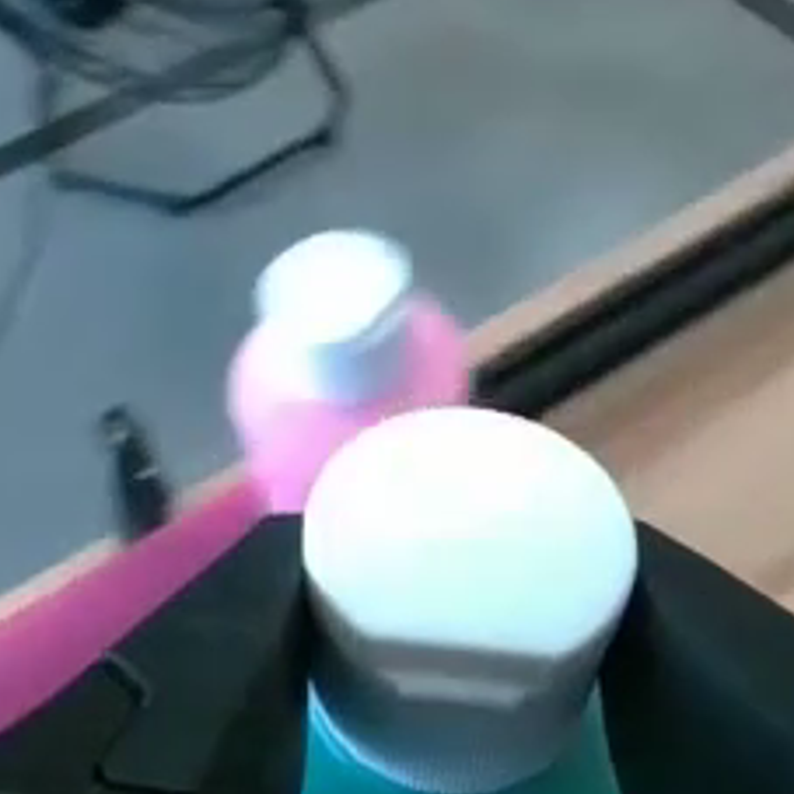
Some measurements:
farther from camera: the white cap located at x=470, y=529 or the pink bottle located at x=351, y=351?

pink bottle

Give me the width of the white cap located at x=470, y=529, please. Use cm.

2.5

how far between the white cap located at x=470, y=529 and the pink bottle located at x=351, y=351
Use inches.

4.7

